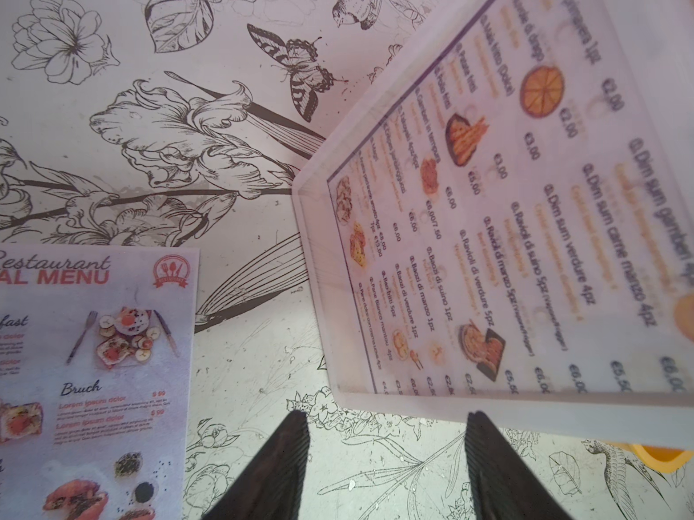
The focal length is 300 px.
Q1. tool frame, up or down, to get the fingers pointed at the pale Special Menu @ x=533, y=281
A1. up

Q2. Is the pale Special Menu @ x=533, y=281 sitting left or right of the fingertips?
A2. right

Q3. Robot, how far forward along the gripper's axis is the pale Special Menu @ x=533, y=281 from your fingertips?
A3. approximately 3.2 centimeters

